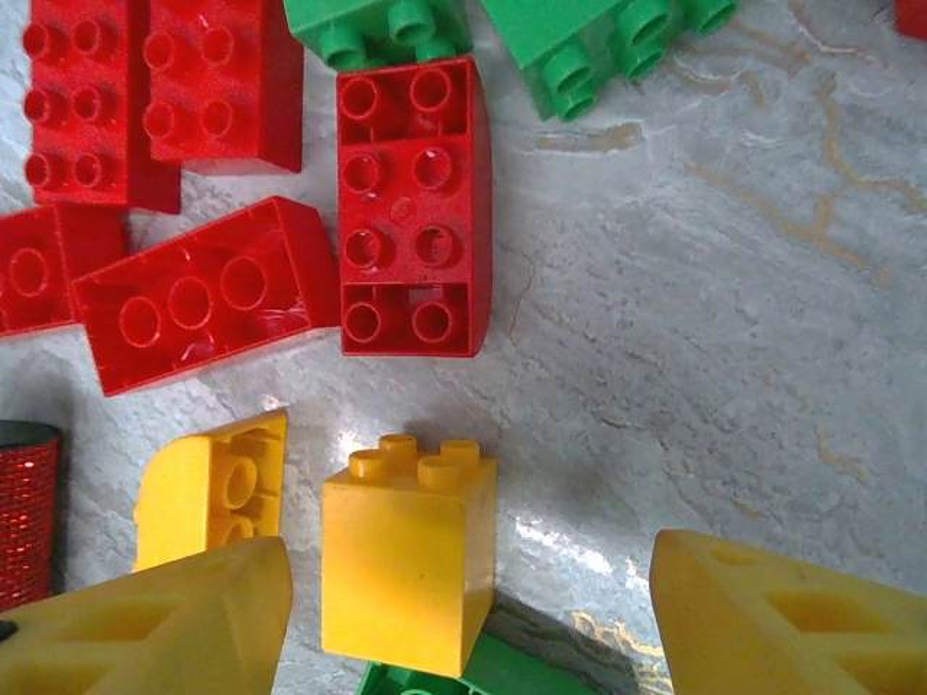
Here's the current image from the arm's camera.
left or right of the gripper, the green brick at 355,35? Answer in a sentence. The lateral correction needed for the green brick at 355,35 is to the left.
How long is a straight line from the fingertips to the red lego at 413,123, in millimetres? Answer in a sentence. The gap between the jaw tips and the red lego at 413,123 is about 92 mm.
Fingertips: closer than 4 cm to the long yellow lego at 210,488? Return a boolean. false
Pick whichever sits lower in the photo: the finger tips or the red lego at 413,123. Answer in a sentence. In the photo, the finger tips appear lower than the red lego at 413,123.
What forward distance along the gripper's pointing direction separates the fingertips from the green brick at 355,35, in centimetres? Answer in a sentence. The green brick at 355,35 lies ahead of the gripper tips, along the gripper axis, by 6.3 cm.
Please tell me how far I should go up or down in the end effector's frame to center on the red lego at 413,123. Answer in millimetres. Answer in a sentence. The TCP, moving up or down in the gripper frame to center on the red lego at 413,123, needs to go 64 mm up.
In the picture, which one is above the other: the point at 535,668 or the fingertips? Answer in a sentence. The fingertips appear above the point at 535,668 in the picture.
